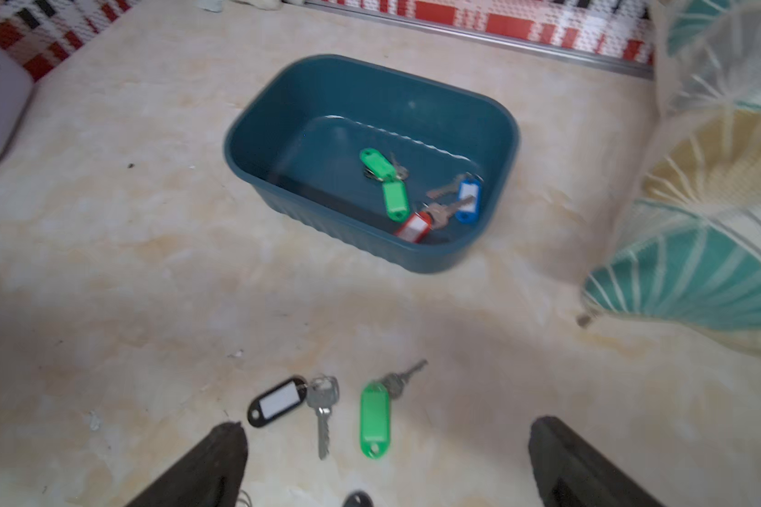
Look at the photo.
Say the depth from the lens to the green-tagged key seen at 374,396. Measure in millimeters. 239 mm or so.
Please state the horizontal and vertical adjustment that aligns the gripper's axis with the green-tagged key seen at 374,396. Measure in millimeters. It's 10 mm to the left and 101 mm down in the gripper's frame.
